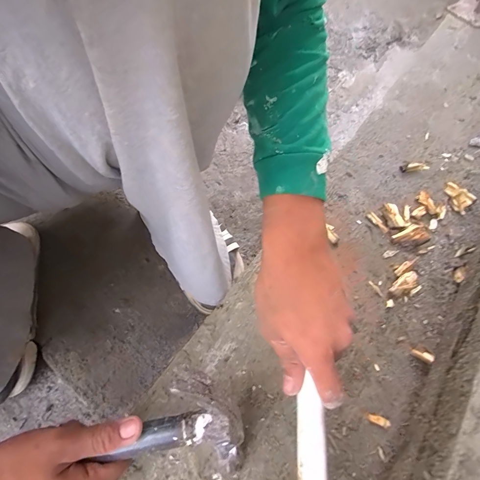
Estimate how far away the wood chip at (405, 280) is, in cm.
39.7
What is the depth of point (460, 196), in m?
0.46
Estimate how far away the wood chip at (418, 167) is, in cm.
51.1
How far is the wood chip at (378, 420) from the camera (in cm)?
31.6
